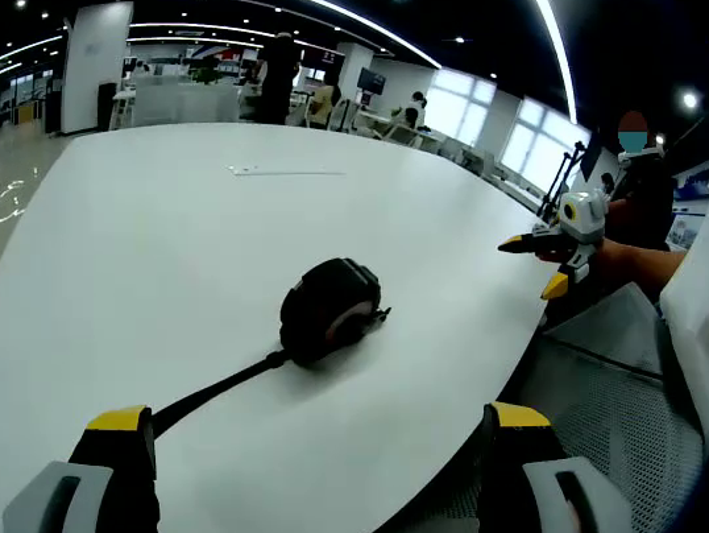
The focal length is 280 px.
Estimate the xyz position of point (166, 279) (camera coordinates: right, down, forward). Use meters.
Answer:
(-0.198, 0.012, 0.248)

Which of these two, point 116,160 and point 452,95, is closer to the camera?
point 116,160

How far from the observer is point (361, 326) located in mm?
247

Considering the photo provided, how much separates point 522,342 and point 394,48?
710.4cm

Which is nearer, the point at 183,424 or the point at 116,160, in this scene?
the point at 183,424

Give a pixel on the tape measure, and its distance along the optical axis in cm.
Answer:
(331, 312), 20.7 cm

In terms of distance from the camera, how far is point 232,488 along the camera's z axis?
12.7 centimetres

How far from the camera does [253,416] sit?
177 millimetres

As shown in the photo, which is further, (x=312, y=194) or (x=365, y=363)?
(x=312, y=194)

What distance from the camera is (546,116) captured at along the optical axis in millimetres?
3770

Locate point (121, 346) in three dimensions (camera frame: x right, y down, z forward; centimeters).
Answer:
(-19.9, 6.9, 17.2)

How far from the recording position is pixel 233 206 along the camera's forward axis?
0.402 m

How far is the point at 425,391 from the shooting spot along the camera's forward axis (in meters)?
0.242

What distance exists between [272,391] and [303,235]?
9.45 inches

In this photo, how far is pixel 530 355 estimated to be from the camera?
349 millimetres

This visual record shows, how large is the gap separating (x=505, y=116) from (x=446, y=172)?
4.898 m

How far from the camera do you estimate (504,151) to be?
461.2 cm

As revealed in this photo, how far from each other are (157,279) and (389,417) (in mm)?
268
